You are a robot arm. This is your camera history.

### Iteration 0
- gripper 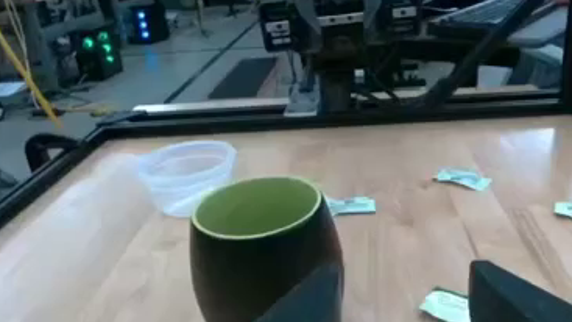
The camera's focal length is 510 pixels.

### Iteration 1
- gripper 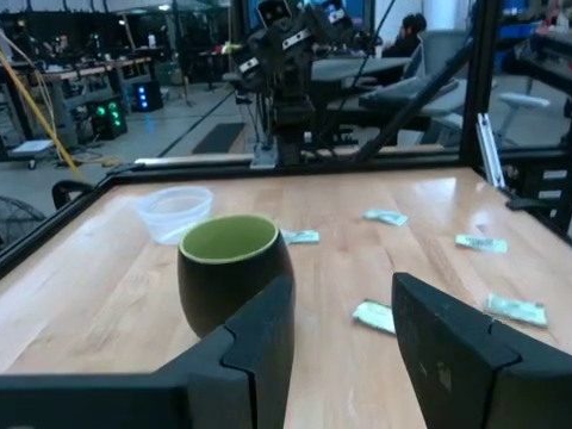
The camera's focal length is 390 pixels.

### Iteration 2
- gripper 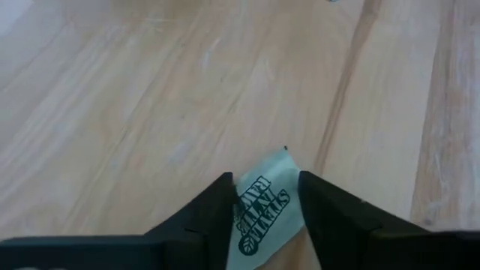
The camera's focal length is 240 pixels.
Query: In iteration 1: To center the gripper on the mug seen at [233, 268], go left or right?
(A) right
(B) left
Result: B
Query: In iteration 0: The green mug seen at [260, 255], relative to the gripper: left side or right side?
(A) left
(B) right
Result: A
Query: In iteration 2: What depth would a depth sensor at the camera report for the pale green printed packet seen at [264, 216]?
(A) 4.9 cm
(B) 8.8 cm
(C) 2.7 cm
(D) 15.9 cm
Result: B
